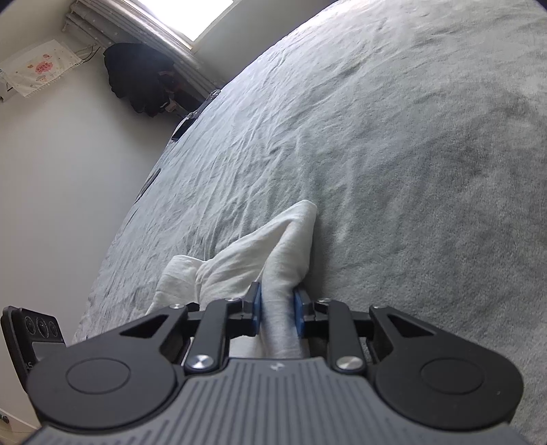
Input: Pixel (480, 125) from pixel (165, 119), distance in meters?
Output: Just about 2.696 meters.
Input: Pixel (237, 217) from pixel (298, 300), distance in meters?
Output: Just about 0.166 meters.
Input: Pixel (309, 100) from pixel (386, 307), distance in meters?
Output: Just about 0.301 meters.
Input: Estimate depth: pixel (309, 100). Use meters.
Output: 0.309 meters from the camera.
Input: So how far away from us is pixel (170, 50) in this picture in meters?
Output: 1.803 meters or so.
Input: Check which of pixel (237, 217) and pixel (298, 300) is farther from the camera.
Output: It's pixel (237, 217).
